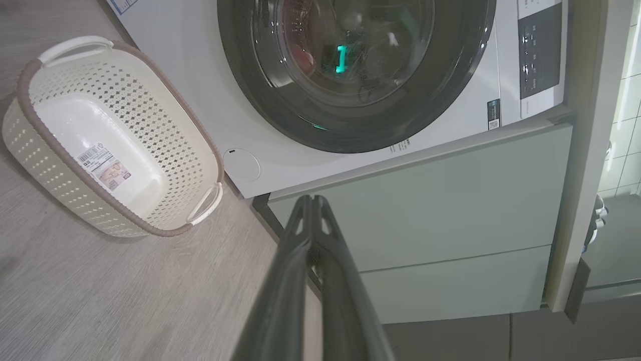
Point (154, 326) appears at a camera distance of 466 mm.
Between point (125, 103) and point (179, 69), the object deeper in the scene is point (179, 69).
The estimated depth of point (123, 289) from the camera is 435 mm.
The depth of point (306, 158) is 654 mm.
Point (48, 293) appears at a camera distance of 337 mm.
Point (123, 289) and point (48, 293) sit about 112 mm from each other.
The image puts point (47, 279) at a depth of 342 mm.
